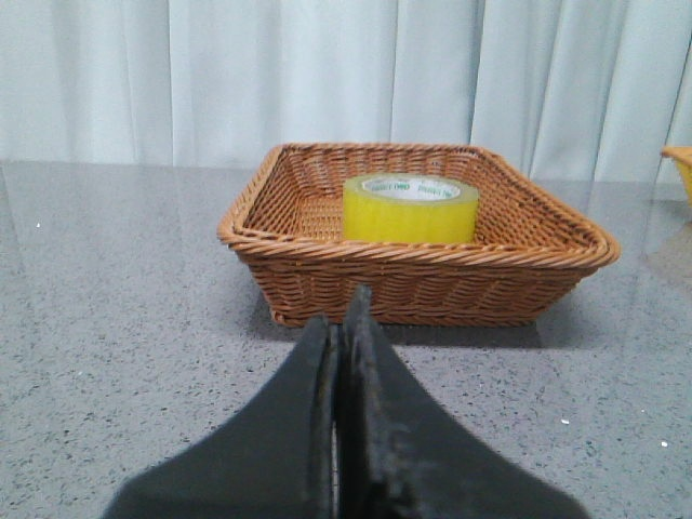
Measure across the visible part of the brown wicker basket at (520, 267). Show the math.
Physical span ~ 23.6 cm
Opposite edges: (218, 233), (609, 235)
Span in the image = sqrt((609 - 218)**2 + (235 - 233)**2) = 391 px
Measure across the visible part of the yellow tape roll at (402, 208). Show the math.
Physical span ~ 10.4 cm
Opposite edges: (343, 205), (476, 210)
Span in the image = sqrt((476 - 343)**2 + (210 - 205)**2) = 133 px
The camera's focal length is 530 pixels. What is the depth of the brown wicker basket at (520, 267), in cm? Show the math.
Distance from the camera = focal length * physical span / span in the image = 530 * 23.6 / 391 = 32.0 cm
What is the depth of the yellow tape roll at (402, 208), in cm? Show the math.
Distance from the camera = focal length * physical span / span in the image = 530 * 10.4 / 133 = 41.4 cm
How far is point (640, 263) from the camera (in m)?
0.472
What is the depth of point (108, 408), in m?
0.263
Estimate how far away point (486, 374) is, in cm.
30.0
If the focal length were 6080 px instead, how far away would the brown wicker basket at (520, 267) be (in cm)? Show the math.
Distance from the camera = focal length * physical span / span in the image = 6080 * 23.6 / 391 = 367.0 cm
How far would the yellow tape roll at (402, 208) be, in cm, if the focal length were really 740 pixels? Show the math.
Distance from the camera = focal length * physical span / span in the image = 740 * 10.4 / 133 = 57.9 cm
